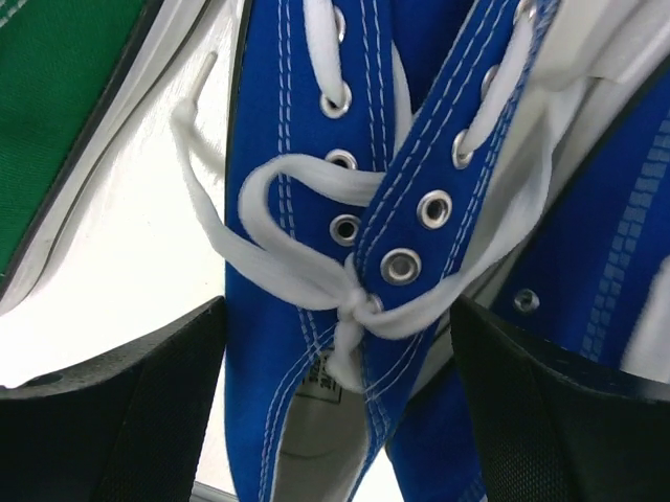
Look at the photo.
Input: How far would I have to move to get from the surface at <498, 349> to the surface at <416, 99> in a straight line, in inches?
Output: 2.6
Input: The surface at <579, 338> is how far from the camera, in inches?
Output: 4.4
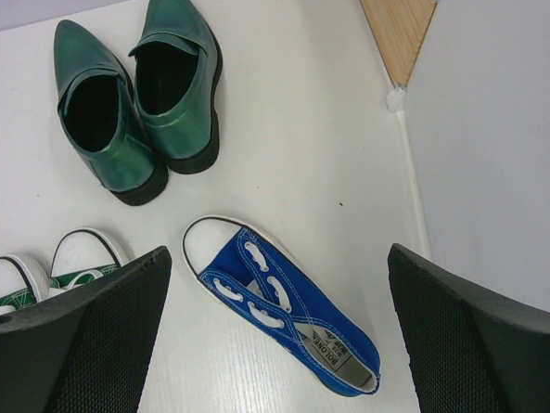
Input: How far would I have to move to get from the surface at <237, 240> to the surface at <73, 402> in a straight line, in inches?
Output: 12.1
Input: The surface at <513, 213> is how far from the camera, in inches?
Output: 9.9
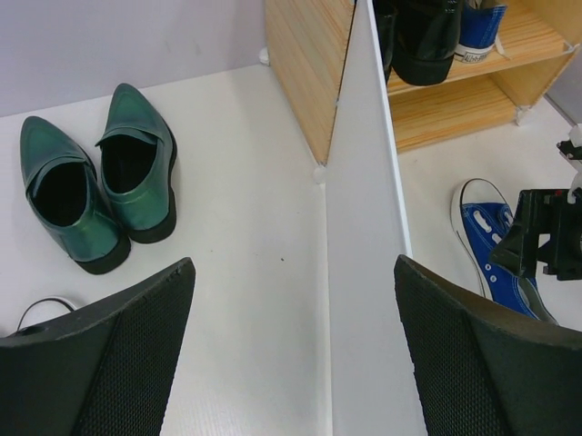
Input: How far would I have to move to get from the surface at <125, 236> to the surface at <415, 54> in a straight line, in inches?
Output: 18.3
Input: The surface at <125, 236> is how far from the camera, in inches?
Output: 19.7
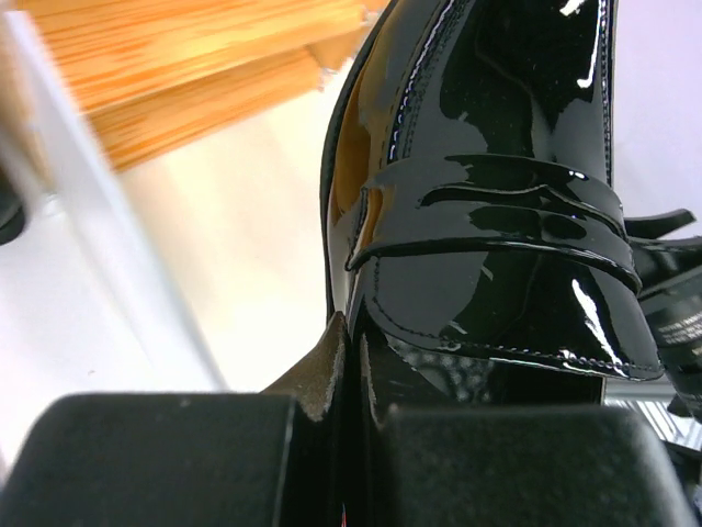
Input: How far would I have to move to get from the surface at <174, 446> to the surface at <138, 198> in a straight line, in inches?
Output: 21.5
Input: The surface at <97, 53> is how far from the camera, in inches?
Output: 14.7
